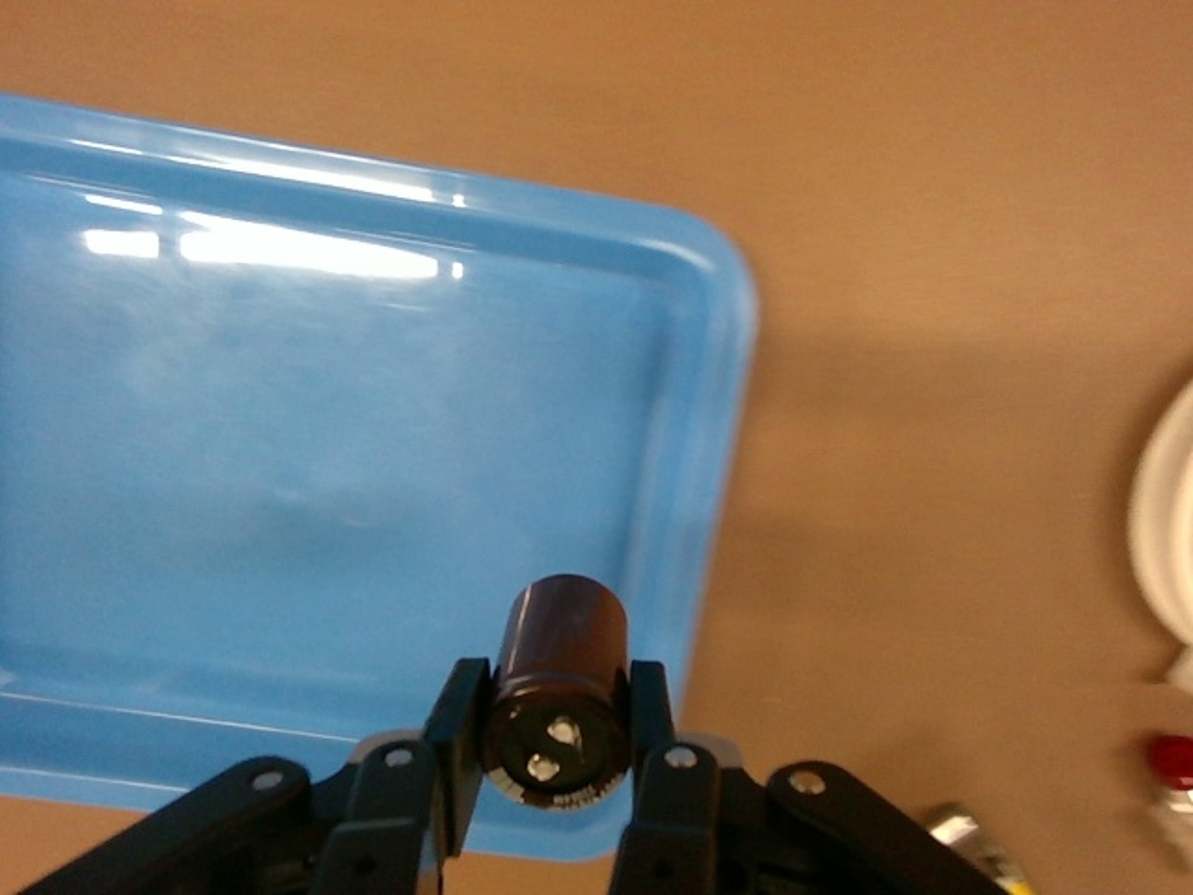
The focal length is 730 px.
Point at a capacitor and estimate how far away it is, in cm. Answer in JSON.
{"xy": [562, 644], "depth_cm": 14.5}
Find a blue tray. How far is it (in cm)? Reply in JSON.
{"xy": [282, 468], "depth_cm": 29.1}
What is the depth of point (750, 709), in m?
0.326
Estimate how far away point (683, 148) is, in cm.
27.2
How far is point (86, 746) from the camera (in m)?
0.299
